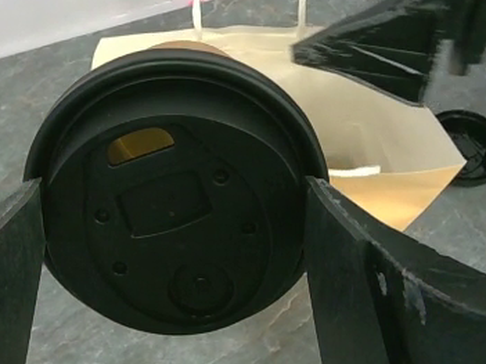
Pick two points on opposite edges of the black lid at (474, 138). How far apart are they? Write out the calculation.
Real size: about 8.5 cm
Opposite edges: (468, 110), (484, 183)
Size in pixels = sqrt((484 - 468)^2 + (183 - 110)^2) = 75 px
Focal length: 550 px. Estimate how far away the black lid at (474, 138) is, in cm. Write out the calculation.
Distance = focal length * real size / size in pixels = 550 * 8.5 / 75 = 62.3 cm
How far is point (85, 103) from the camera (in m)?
0.148
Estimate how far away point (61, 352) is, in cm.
55.9
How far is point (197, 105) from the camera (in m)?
0.140
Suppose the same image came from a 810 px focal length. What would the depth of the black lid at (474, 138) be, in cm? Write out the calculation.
Distance = focal length * real size / size in pixels = 810 * 8.5 / 75 = 91.8 cm
